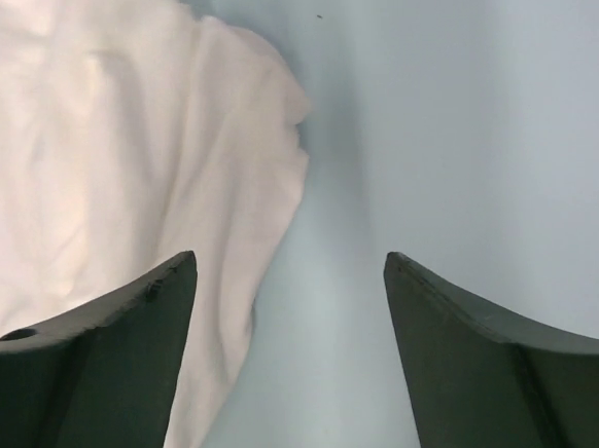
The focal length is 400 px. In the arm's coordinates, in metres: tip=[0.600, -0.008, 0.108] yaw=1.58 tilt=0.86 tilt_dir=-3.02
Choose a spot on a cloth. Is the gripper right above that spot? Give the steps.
Cloth: pixel (129, 134)
Spot straight below the gripper: (310, 238)
Error right in the image ≈ -0.101 m
Error up in the image ≈ 0.060 m
Image right, in the arm's axes = (cos(yaw), sin(yaw)) = (cos(1.58), sin(1.58)) = (-0.009, 1.000)
Image up, in the arm's axes = (-sin(yaw), cos(yaw)) = (-1.000, -0.009)
Move = error right × image right + error up × image up = -0.101 × (-0.009, 1.000) + 0.060 × (-1.000, -0.009) = (-0.059, -0.102) m
New position = tip + move = (0.600, -0.008) + (-0.059, -0.102) = (0.541, -0.110) m
Length of the move = √((-0.059)² + (-0.102)²) = 0.118 m
Lined up (within 0.02 m)? 0.118 ≥ 0.02, so no
